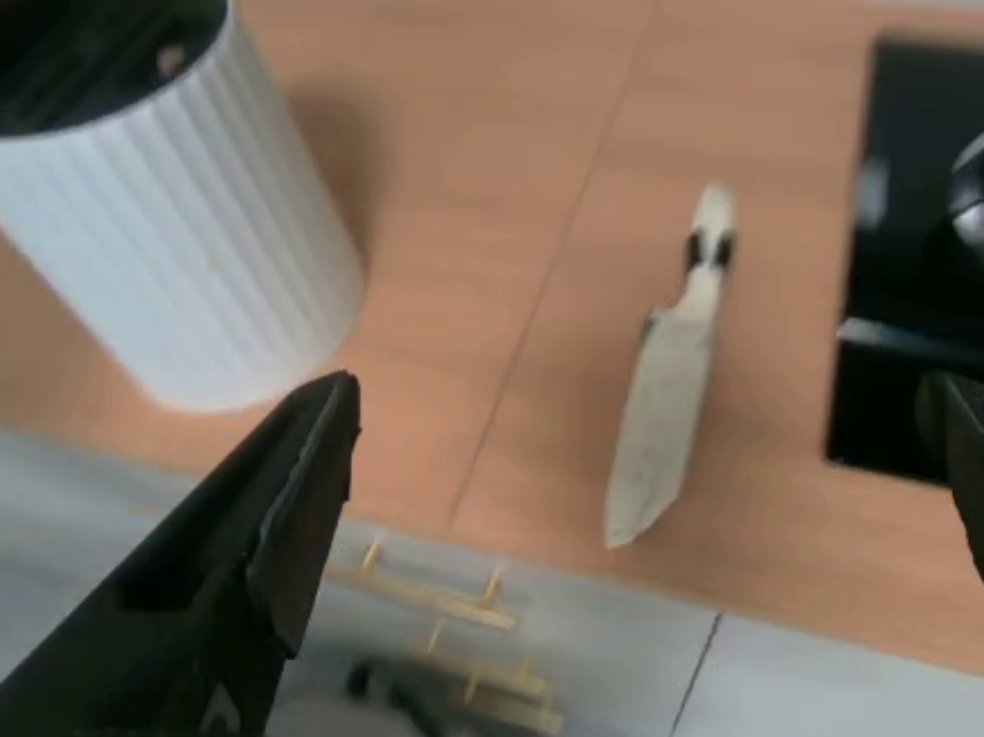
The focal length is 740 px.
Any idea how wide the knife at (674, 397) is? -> 4.5 centimeters.
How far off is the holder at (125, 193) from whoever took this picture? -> 31.5 centimeters.
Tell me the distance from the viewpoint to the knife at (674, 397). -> 43.1 centimeters.
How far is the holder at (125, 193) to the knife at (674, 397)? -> 28.7 centimeters.
